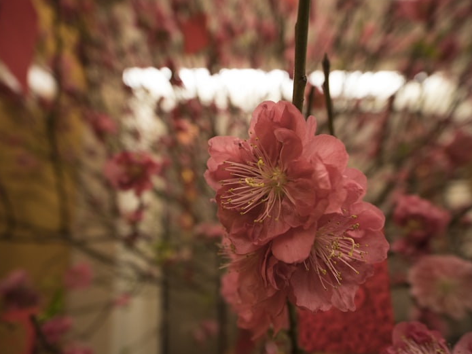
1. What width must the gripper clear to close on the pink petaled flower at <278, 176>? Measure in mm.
41 mm
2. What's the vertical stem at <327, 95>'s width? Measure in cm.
0.2 cm
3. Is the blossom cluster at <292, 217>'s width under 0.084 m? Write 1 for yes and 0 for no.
1
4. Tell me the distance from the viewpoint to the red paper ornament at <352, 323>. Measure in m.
0.141 m
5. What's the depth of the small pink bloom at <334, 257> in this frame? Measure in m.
0.115 m
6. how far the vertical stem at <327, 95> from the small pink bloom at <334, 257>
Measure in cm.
5.7 cm
